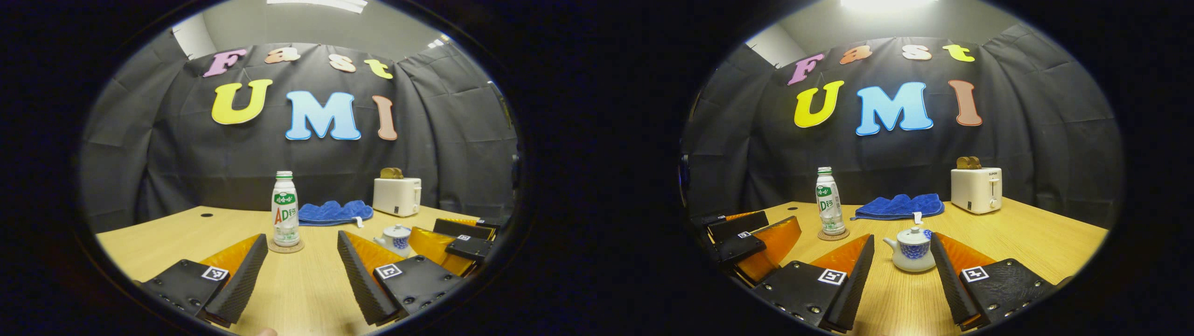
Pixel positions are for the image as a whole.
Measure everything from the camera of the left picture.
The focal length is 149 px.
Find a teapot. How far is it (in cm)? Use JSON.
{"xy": [395, 239], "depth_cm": 19.0}
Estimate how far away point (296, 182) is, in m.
0.646
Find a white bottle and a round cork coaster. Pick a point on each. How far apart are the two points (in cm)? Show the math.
White bottle: pixel (284, 210), depth ≈ 30.5 cm
Round cork coaster: pixel (285, 250), depth ≈ 28.9 cm
Gap in the image plane ≈ 10.6 cm
Depth gap = 30.5 - 28.9 = 1.6 cm
Straight-line distance = sqrt(gap in the image plane^2 + depth gap^2) = sqrt(10.6^2 + 1.6^2) = 10.7 cm
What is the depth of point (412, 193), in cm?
42.4
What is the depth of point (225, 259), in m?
0.073
